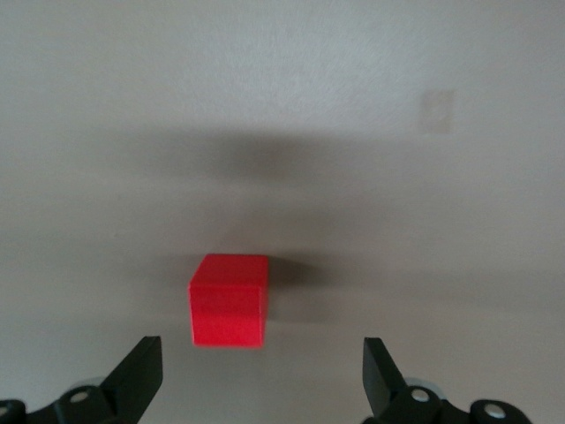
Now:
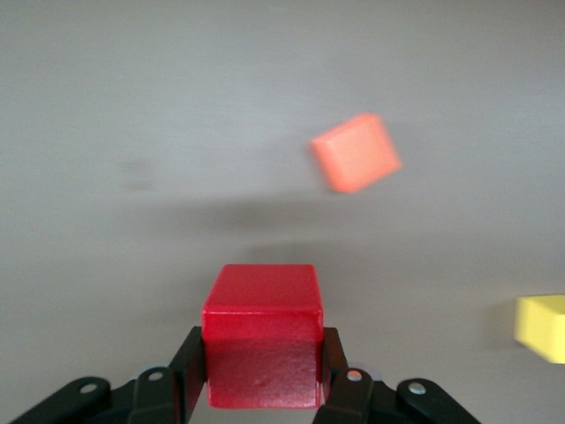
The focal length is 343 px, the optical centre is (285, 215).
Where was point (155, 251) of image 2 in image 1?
[433, 212]
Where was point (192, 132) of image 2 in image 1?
[533, 65]
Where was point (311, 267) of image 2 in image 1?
moved
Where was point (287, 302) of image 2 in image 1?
moved
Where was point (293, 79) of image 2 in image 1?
out of view
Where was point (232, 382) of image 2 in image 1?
moved
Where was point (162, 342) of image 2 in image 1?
[405, 315]
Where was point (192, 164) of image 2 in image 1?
[518, 109]
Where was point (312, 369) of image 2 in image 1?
moved
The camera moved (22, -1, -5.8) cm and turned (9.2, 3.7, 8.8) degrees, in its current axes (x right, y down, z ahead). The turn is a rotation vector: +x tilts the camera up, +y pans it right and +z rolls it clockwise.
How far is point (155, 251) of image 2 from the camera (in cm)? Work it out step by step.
Match in image 1: (433, 212)
Lens distortion: small
Without the rotation = (433, 212) rotated by (-9.2, -3.7, -8.8) degrees = (410, 246)
Parallax in x = 410 - 155 = 255 px
Pixels from centre = 410 - 285 = 125 px
Depth = (focal length * move right - pixels from centre * move ahead) / parallax = (343 * 22 - 125 * (-5.8)) / 255 = (7546 - (-725)) / 255 = 8271 / 255 = 32.4 cm
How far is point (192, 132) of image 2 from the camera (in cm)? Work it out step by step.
Match in image 1: (533, 65)
Lens distortion: small
Without the rotation = (533, 65) rotated by (-9.2, -3.7, -8.8) degrees = (468, 101)
Parallax in x = 468 - 192 = 276 px
Pixels from centre = 468 - 285 = 183 px
Depth = (focal length * move right - pixels from centre * move ahead) / parallax = (343 * 22 - 183 * (-5.8)) / 276 = (7546 - (-1061.4)) / 276 = 8607.4 / 276 = 31.2 cm
